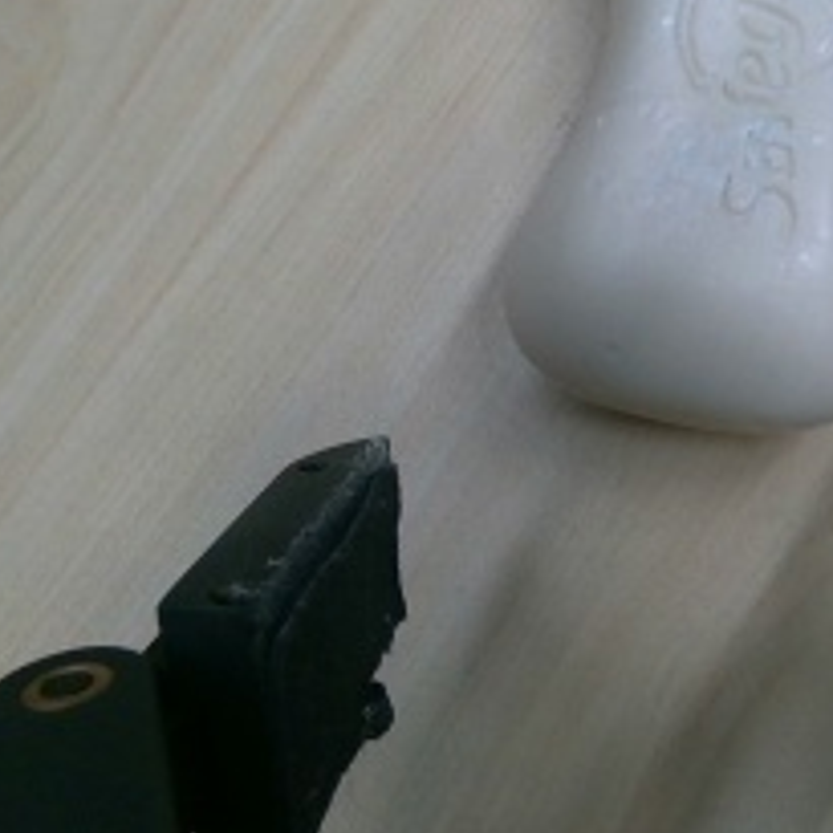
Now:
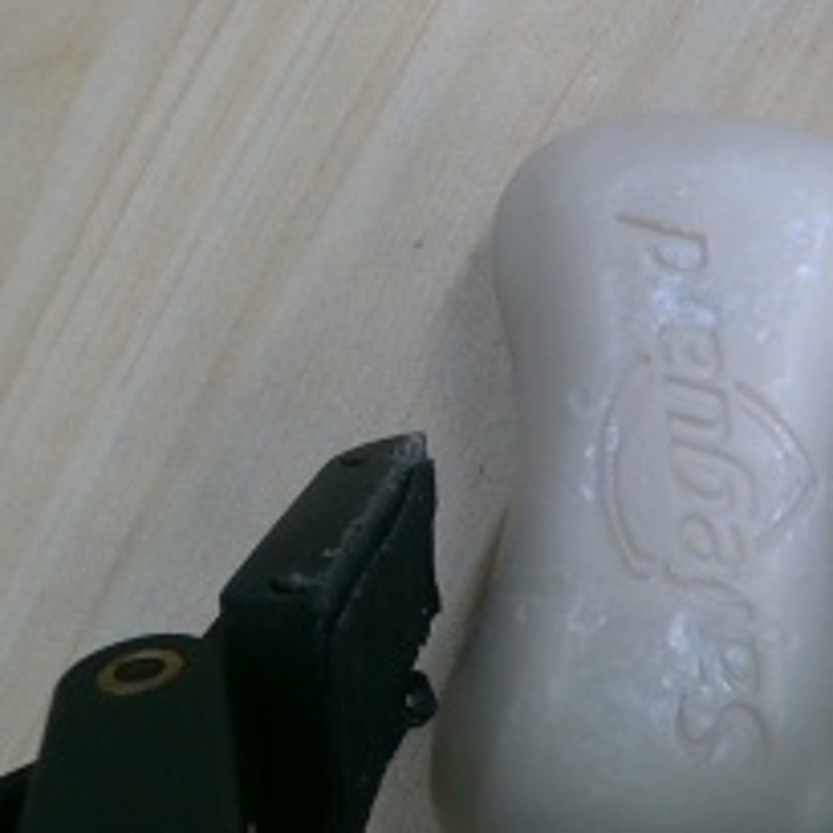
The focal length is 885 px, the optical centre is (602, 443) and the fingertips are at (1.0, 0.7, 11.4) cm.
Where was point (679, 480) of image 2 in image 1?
[742, 27]
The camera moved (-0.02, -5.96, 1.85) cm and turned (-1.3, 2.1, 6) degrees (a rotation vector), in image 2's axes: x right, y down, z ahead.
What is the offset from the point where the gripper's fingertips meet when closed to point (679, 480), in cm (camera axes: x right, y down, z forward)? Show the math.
Match in image 1: (742, 27)
Lens distortion: small
With the camera's turn undone = (742, 27) rotated by (1.3, -2.1, -6) degrees = (665, -7)
Parallax in y = -7 - 480 = -487 px
Pixels from centre = -7 - 443 = -450 px
Depth = (focal length * move down - pixels from centre * move ahead) / parallax = (885 * (-5.96) - (-450) * 1.85) / (-487) = (-5274.6 - (-832.5)) / (-487) = -4442.1 / (-487) = 9.1 cm
Right of the camera = (x - centre x) * depth / focal length = (679 - 602) * 9.1 / 885 = 0.8 cm
Down from the camera = (y - centre y) * depth / focal length = (480 - 443) * 9.1 / 885 = 0.4 cm
Offset = (right, down, depth) - fingertips = (0.8, 0.4, 9.1) - (1.0, 0.7, 11.4) = (-0.2, -0.3, -2.3) cm
Would closing now pinch that exact spot? maybe
